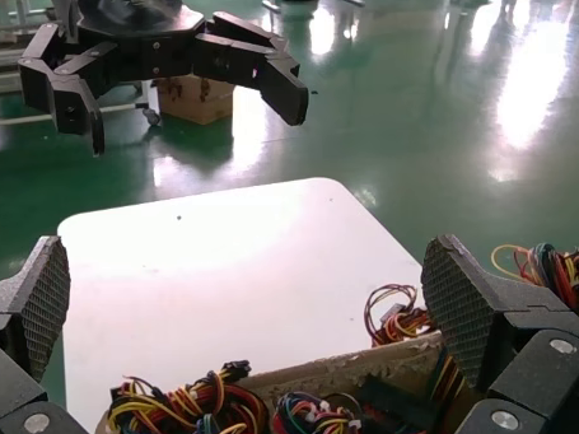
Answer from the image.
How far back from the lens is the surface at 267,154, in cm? 279.0
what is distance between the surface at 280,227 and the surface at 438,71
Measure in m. 3.270
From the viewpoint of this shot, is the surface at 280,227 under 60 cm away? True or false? False.
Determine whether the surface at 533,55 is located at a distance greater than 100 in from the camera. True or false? True.
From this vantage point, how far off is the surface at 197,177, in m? 2.570
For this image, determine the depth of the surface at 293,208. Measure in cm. 108.2
